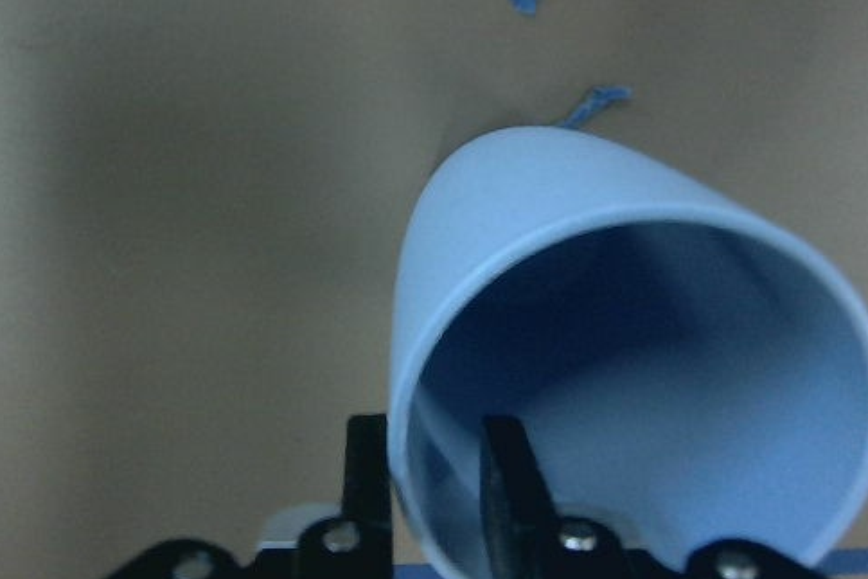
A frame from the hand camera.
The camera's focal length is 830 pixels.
if the hand moves 1 cm straight ahead, does it still fall short of the cup @ (689, 365)
Reply YES or NO.
=> YES.
How far do the fingertips need to slide left or right to match up with the cup @ (689, 365)? Reply in plain English.
=> Something like 5.8 cm right.
What up/down adjustment of the end effector, in its own frame, centers it on the cup @ (689, 365)? Reply in plain English.
=> Offset is 1.2 cm up.
